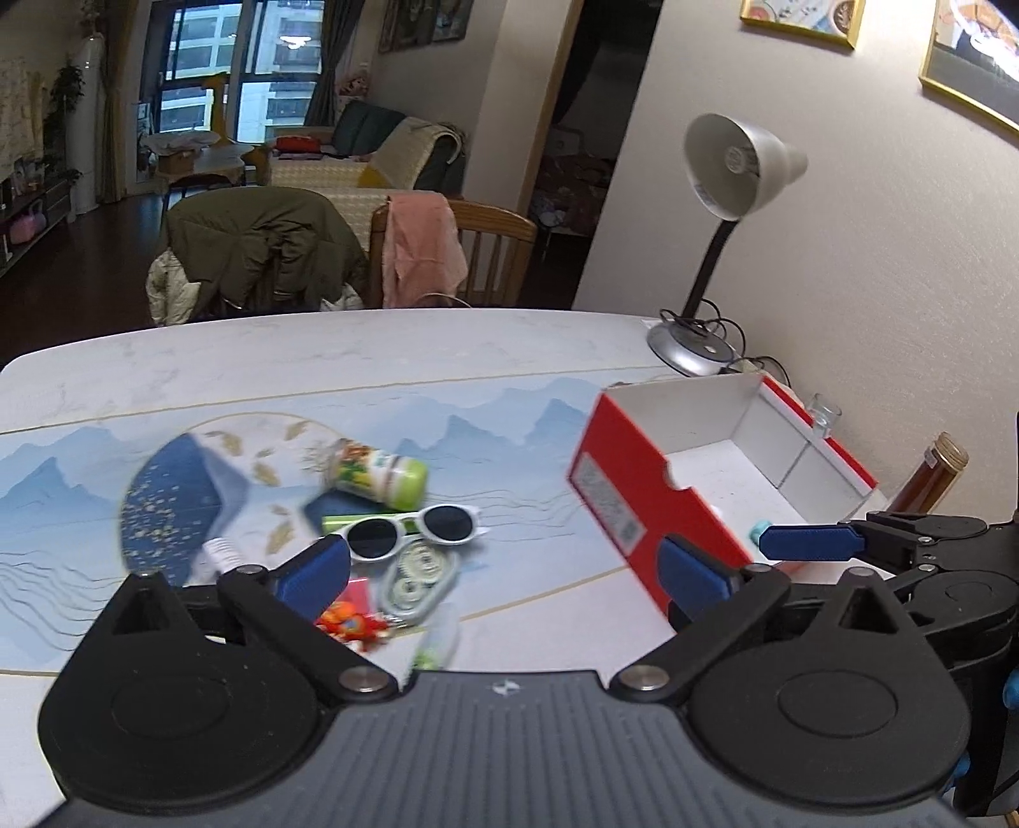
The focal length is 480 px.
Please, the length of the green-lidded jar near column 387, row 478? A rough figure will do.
It comes to about 0.09m.
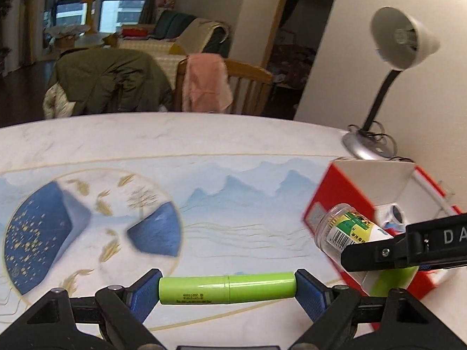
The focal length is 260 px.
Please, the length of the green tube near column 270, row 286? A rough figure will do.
It comes to about 0.07m.
